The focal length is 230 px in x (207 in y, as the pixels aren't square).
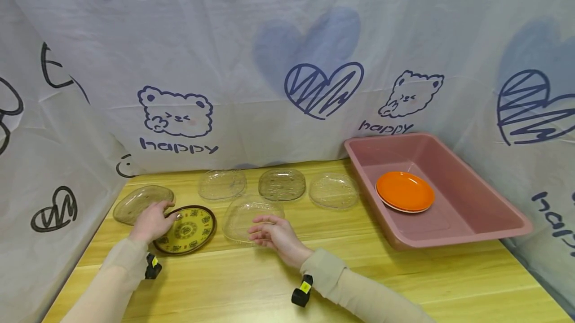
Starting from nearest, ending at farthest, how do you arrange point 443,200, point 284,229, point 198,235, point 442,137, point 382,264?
point 284,229 → point 382,264 → point 198,235 → point 443,200 → point 442,137

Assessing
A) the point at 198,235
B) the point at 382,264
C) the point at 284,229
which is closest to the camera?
the point at 284,229

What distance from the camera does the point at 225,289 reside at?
1.541 ft

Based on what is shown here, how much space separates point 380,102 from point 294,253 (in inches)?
18.94

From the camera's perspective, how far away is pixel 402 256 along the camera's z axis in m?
0.53

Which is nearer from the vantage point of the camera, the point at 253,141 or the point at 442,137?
the point at 253,141

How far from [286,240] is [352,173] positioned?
391 millimetres

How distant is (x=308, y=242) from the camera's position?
0.56m

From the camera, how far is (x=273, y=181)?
2.343ft

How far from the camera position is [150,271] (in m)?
0.44

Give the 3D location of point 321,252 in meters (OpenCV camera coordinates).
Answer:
(0.057, 0.181, 0.403)

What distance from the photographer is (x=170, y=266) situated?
50.8 centimetres

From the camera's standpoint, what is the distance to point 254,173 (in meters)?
0.74

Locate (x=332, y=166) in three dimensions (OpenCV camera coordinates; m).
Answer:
(0.147, 0.019, 0.767)

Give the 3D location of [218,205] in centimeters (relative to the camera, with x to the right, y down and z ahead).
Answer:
(-19.9, 13.6, 63.9)

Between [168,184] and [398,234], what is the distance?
0.66 metres

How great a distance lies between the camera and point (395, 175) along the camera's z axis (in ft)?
2.17

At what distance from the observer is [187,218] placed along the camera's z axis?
60.9cm

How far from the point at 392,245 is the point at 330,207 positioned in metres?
0.18

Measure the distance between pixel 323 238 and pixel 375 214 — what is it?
0.536 ft

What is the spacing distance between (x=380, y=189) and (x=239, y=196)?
1.354 feet

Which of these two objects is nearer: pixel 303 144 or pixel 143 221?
pixel 143 221
